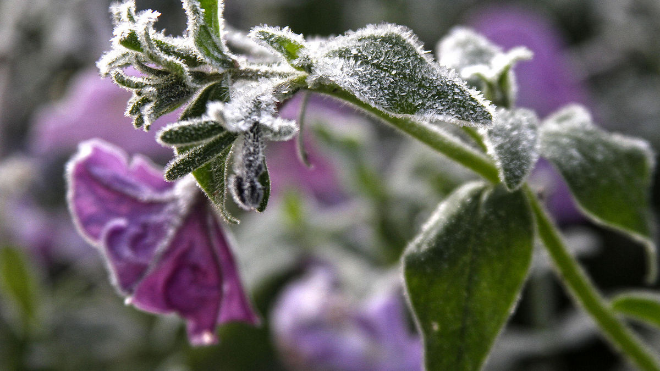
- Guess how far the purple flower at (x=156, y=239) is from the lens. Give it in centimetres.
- approx. 19.0 centimetres
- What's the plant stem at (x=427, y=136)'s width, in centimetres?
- approx. 0.3 centimetres
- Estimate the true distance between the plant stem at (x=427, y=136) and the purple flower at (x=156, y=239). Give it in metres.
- approx. 0.054 metres
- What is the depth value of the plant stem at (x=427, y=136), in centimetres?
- approx. 16.7 centimetres
